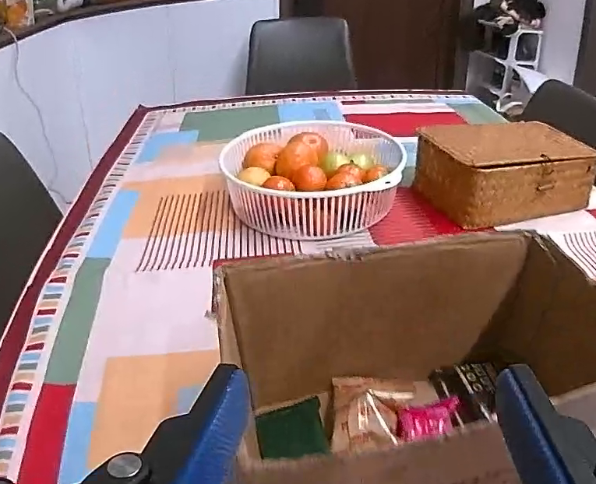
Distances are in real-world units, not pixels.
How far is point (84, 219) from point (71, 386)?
325mm

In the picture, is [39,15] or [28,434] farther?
[39,15]

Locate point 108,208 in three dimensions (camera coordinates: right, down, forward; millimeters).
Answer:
(-294, -51, 700)

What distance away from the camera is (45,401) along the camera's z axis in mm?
392

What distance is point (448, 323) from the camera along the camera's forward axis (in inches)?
14.15

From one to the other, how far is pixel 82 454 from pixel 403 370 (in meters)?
0.284

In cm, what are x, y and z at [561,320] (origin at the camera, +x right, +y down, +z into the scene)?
(18.8, 5.7, 30.4)

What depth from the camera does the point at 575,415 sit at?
0.206 m

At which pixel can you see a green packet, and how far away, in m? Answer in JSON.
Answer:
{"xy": [289, 426], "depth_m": 0.352}

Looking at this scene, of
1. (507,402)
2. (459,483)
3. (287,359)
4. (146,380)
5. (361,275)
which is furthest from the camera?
(146,380)

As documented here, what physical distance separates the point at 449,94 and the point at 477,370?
0.975m

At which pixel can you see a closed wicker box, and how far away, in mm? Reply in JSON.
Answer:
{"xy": [507, 173], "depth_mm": 574}

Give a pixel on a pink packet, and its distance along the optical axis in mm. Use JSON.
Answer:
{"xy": [429, 416], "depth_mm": 325}

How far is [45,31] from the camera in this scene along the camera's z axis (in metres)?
1.485

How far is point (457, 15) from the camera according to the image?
2.167 meters

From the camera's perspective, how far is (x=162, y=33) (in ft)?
5.908

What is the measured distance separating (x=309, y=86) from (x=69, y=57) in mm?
1027

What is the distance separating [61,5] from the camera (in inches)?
66.61

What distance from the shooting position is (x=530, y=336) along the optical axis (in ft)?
1.131

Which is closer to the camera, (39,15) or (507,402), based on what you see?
(507,402)
